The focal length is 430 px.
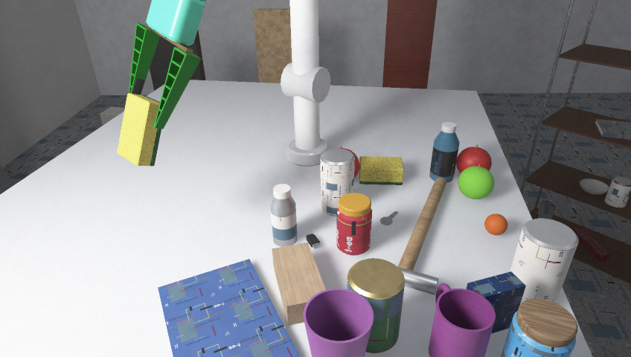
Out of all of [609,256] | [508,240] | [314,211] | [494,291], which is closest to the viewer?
[494,291]

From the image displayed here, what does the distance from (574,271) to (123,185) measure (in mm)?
1820

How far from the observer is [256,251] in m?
0.772

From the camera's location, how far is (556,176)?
1974mm

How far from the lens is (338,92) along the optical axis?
58.77 inches

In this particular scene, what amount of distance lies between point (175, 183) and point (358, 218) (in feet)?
1.567

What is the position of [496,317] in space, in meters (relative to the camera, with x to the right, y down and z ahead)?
(0.249, 0.190, 0.590)

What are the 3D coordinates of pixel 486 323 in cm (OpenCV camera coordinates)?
(21.9, 18.7, 55.2)

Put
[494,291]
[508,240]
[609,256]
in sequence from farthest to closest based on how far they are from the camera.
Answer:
[609,256] > [508,240] > [494,291]

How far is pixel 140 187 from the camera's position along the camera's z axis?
97.0 centimetres

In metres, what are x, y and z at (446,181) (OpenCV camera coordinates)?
(0.283, 0.006, 0.932)

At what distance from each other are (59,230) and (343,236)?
0.555 m

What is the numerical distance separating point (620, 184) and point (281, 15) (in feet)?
5.704

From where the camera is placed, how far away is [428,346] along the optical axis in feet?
1.923

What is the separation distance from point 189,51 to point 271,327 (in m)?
0.397

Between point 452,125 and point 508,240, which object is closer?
point 508,240

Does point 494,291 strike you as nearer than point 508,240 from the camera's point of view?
Yes

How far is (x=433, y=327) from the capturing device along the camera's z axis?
1.823ft

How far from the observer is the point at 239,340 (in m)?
0.590

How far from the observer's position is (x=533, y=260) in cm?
62.4

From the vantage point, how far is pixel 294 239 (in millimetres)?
781

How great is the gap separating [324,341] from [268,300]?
0.194 metres

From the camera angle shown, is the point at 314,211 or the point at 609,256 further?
the point at 609,256
